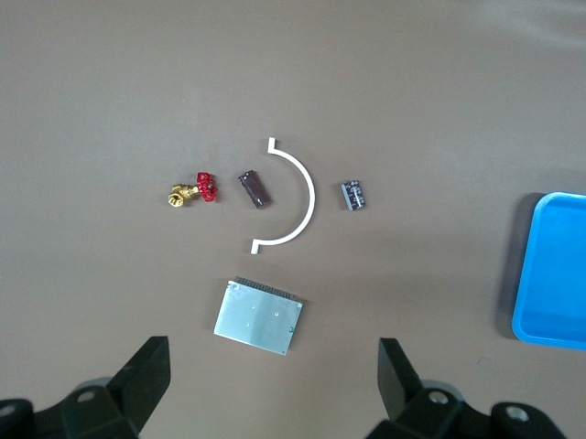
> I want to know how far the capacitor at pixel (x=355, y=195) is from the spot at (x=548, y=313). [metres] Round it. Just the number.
0.41
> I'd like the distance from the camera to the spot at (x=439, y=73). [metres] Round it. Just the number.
0.59
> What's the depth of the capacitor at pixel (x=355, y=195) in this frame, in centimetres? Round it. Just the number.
59
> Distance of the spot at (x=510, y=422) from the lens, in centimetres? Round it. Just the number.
9
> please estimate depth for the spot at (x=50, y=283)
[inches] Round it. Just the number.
25
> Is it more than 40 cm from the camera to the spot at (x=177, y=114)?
Yes
